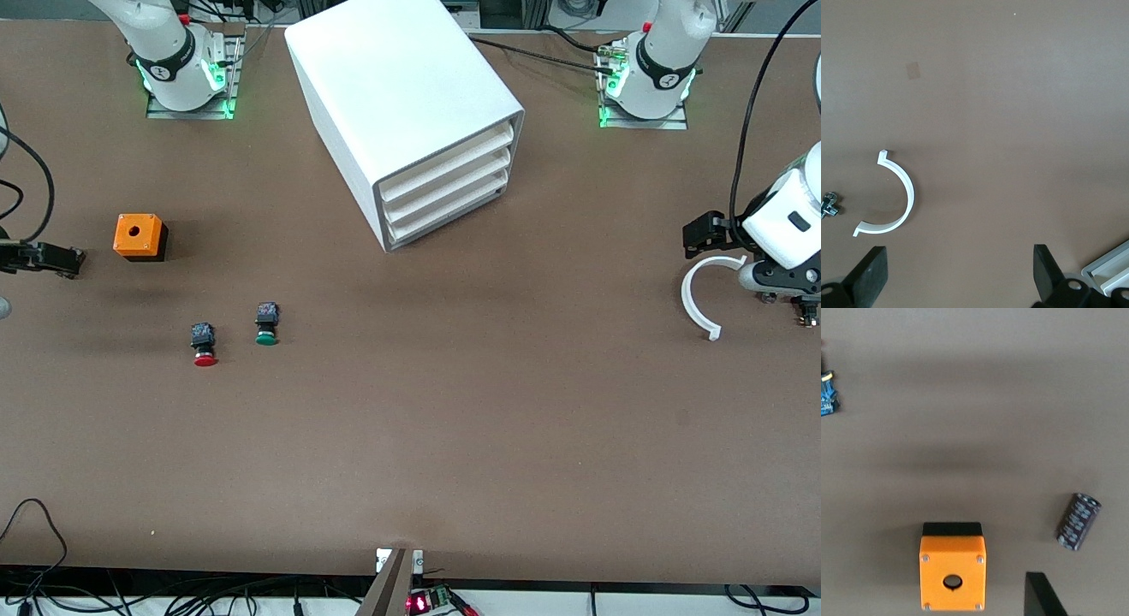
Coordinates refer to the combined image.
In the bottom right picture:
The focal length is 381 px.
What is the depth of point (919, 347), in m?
0.395
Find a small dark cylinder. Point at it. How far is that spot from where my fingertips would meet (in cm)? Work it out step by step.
Where the fingertips would meet: at (917, 581), depth ~ 16.4 cm
Small dark cylinder: at (1078, 521), depth ~ 43.6 cm
Ahead = object depth - fingertip depth = 43.6 - 16.4 = 27.2 cm
Right of the fingertips ~ 16.8 cm
Down from the fingertips ~ 3.1 cm
Straight-line distance = sqrt(ahead**2 + right**2 + down**2) = sqrt(27.2**2 + 16.8**2 + 3.1**2) = 32.1 cm
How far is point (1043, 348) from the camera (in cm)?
39.3
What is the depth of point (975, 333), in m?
0.389
